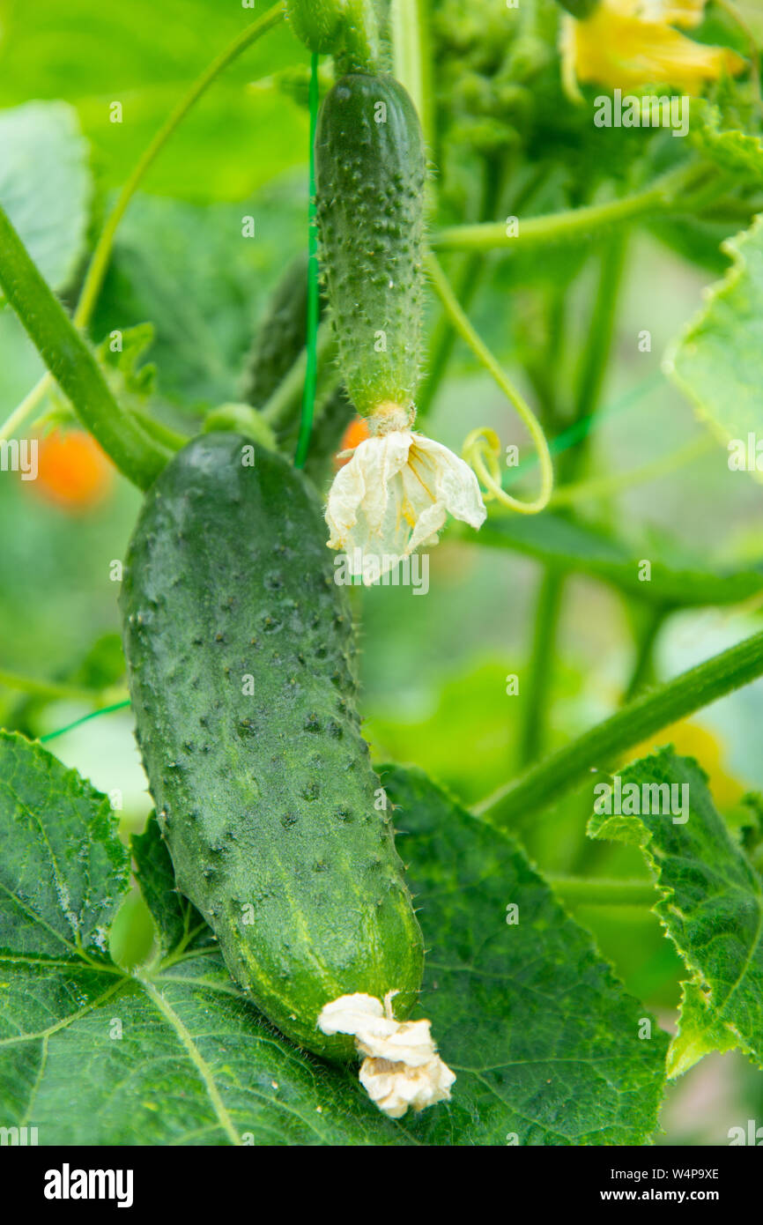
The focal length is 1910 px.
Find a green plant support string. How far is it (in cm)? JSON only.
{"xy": [313, 293], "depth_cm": 32.7}
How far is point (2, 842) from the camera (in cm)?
30.9
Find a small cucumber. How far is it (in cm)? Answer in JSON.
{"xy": [262, 737], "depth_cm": 29.8}
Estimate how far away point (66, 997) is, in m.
0.299
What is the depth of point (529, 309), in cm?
49.5
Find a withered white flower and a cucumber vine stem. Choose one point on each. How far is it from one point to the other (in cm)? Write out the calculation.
Withered white flower: at (398, 493), depth ≈ 28.9 cm
Cucumber vine stem: at (571, 467), depth ≈ 48.3 cm
Gap in the image plane ≈ 4.9 cm
Depth gap = 48.3 - 28.9 = 19.4 cm
Total distance = √(gap in the image plane² + depth gap²) = √(4.9² + 19.4²) = 20.0 cm
